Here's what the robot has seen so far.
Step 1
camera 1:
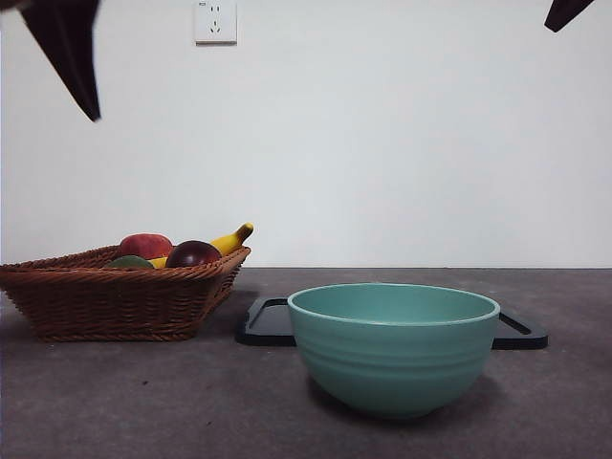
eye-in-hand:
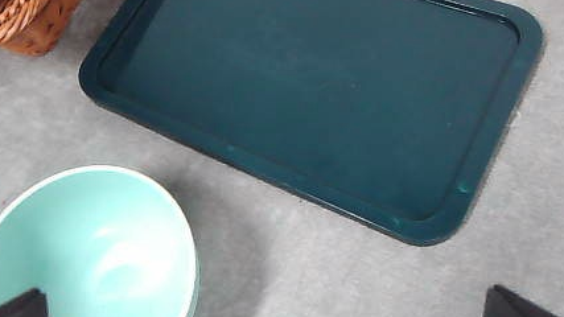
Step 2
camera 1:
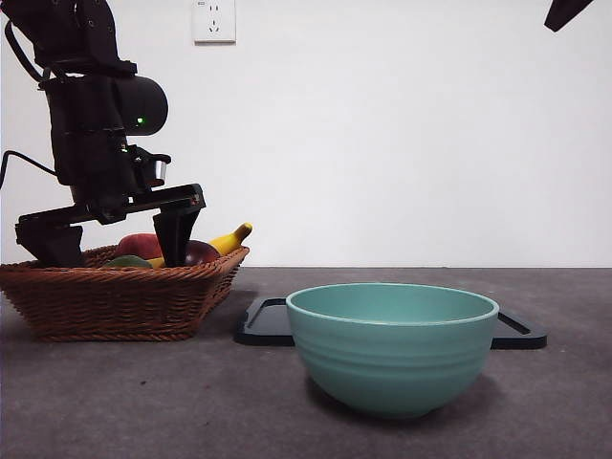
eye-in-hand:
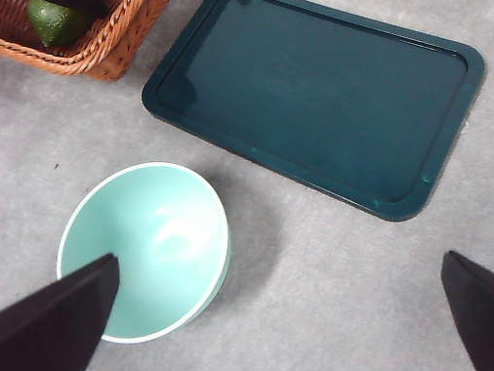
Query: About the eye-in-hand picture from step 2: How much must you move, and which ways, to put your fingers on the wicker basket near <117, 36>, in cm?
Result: Left: 13.8 centimetres, then up: 3.5 centimetres, then forward: 28.3 centimetres
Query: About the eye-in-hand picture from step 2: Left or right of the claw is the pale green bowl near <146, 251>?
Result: Left
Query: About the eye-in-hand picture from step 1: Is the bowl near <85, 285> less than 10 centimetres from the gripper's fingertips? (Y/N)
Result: N
